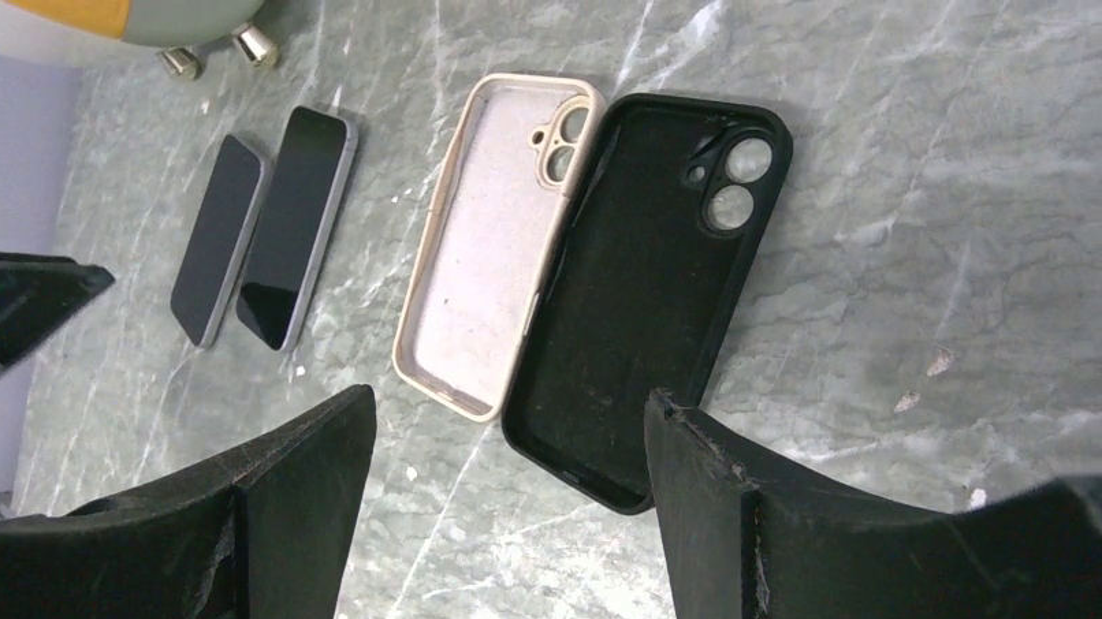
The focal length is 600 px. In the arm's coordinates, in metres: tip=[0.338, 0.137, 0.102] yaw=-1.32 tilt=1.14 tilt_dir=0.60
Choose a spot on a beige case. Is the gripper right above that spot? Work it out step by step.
Beige case: pixel (499, 191)
Spot straight below the gripper: (664, 406)
Gap right in the picture ≈ -0.074 m
Gap up in the picture ≈ 0.097 m
Picture right, in the arm's axes = (cos(yaw), sin(yaw)) = (cos(-1.32), sin(-1.32)) = (0.248, -0.969)
Picture up, in the arm's axes = (-sin(yaw), cos(yaw)) = (0.969, 0.248)
Move = gap right · picture right + gap up · picture up = -0.074 · (0.248, -0.969) + 0.097 · (0.969, 0.248) = (0.076, 0.096) m
Target = tip + move = (0.338, 0.137) + (0.076, 0.096) = (0.414, 0.233) m
Distance to move = √(0.076² + 0.096²) = 0.122 m
Lined up (within 0.02 m)? 0.122 ≥ 0.02, so no
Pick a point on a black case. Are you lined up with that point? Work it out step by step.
Black case: pixel (648, 272)
Spot straight below the gripper: (664, 406)
Gap right in the picture ≈ -0.002 m
Gap up in the picture ≈ 0.050 m
Picture right, in the arm's axes = (cos(yaw), sin(yaw)) = (cos(-1.32), sin(-1.32)) = (0.248, -0.969)
Picture up, in the arm's axes = (-sin(yaw), cos(yaw)) = (0.969, 0.248)
Move = gap right · picture right + gap up · picture up = -0.002 · (0.248, -0.969) + 0.050 · (0.969, 0.248) = (0.048, 0.014) m
Target = tip + move = (0.338, 0.137) + (0.048, 0.014) = (0.386, 0.151) m
Distance to move = √(0.048² + 0.014²) = 0.050 m
Lined up (within 0.02 m)? 0.050 ≥ 0.02, so no
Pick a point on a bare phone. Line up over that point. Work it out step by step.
Bare phone: pixel (226, 217)
Spot straight below the gripper: (664, 406)
Gap right in the picture ≈ -0.316 m
Gap up in the picture ≈ 0.133 m
Picture right, in the arm's axes = (cos(yaw), sin(yaw)) = (cos(-1.32), sin(-1.32)) = (0.248, -0.969)
Picture up, in the arm's axes = (-sin(yaw), cos(yaw)) = (0.969, 0.248)
Move = gap right · picture right + gap up · picture up = -0.316 · (0.248, -0.969) + 0.133 · (0.969, 0.248) = (0.051, 0.339) m
Target = tip + move = (0.338, 0.137) + (0.051, 0.339) = (0.389, 0.476) m
Distance to move = √(0.051² + 0.339²) = 0.343 m
Lined up before the move (within 0.02 m)? 0.343 ≥ 0.02, so no
